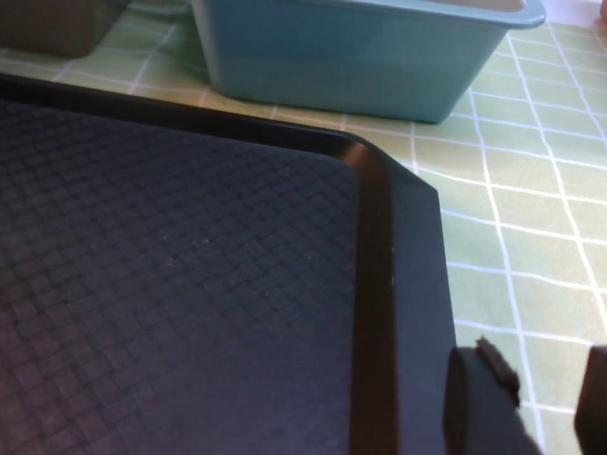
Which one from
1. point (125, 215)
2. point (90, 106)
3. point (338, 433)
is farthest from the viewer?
point (90, 106)

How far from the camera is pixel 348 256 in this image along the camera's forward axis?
302 millimetres

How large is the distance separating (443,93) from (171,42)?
213 millimetres

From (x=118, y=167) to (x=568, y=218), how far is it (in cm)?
27.4

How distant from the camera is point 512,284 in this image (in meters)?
0.308

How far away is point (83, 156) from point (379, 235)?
0.175 metres

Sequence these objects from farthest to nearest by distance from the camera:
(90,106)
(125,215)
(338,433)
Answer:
1. (90,106)
2. (125,215)
3. (338,433)

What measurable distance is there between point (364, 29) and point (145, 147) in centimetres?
14.9

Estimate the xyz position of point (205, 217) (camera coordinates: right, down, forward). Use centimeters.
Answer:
(-5.3, -0.6, 31.1)

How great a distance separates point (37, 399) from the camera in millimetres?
226

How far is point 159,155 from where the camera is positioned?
345 mm

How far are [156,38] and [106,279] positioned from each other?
0.827 feet

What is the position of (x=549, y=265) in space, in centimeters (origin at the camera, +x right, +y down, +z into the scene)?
(14.1, 2.2, 32.3)

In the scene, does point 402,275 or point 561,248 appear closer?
point 402,275

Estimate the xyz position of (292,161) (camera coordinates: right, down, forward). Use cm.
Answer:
(-0.7, -4.1, 35.7)

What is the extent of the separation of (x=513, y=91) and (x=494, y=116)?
0.051 m

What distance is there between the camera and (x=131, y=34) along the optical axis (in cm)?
45.4

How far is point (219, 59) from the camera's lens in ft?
1.236

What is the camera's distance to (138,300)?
26.5cm

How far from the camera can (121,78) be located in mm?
409

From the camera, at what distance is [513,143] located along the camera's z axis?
412mm

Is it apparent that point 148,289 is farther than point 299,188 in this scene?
No

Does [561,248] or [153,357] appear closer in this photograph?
[153,357]
